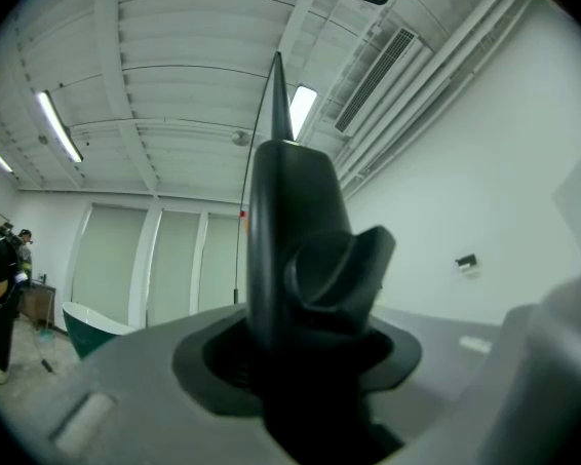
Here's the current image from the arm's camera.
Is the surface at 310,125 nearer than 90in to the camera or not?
Yes.
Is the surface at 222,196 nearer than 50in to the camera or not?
No.
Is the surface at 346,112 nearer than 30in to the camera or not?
No.
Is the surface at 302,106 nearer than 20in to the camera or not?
No.
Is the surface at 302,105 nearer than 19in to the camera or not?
No.
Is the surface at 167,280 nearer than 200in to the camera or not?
Yes.
